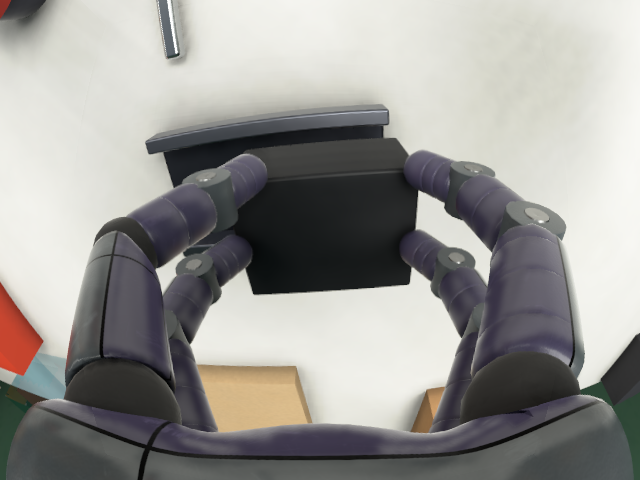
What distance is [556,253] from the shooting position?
0.064 m

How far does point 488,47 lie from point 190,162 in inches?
10.12

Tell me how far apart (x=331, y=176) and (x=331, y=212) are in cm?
2.0

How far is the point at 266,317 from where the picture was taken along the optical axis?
1.170 feet

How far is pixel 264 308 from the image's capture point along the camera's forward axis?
348 mm

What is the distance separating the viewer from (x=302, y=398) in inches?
17.36

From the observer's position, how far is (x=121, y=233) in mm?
78

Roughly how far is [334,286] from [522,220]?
0.128 meters

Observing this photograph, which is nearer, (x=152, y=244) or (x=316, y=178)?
(x=152, y=244)

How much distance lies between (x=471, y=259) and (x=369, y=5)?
7.25 inches

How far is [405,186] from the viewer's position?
0.504 feet

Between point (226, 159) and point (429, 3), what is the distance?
198 mm

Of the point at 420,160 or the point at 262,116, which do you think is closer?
the point at 420,160

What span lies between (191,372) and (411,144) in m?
0.224

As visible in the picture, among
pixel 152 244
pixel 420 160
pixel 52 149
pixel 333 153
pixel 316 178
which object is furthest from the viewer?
pixel 52 149

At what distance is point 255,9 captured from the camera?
0.596ft

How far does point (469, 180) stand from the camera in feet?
0.354

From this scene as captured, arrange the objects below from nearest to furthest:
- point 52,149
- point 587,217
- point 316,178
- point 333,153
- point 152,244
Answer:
1. point 152,244
2. point 316,178
3. point 333,153
4. point 52,149
5. point 587,217

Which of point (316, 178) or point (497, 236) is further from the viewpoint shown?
point (316, 178)

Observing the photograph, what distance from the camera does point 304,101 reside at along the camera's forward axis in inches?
8.78

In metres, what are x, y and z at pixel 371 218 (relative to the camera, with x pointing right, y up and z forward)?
(0.027, 0.011, 0.164)

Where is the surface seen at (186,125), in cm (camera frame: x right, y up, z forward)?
(-10.9, 9.3, 23.1)

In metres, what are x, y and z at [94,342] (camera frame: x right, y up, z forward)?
(-0.040, -0.018, 0.045)
